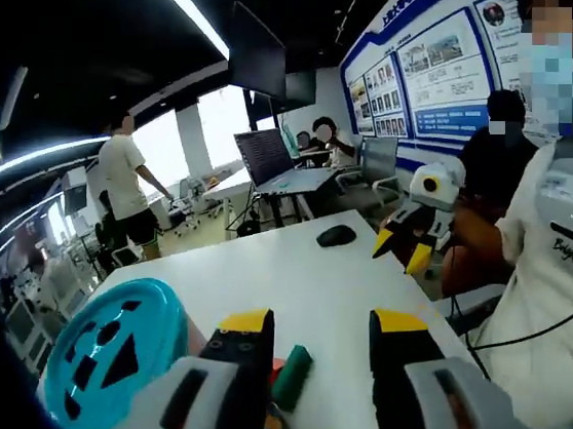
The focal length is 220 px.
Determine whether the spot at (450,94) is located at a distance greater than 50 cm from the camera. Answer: yep
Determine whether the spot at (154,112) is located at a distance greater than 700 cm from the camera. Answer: nope
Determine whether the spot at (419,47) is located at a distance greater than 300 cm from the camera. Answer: nope
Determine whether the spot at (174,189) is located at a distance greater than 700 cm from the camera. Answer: nope
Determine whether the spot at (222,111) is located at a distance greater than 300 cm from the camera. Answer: yep
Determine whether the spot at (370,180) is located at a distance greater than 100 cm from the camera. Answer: yep
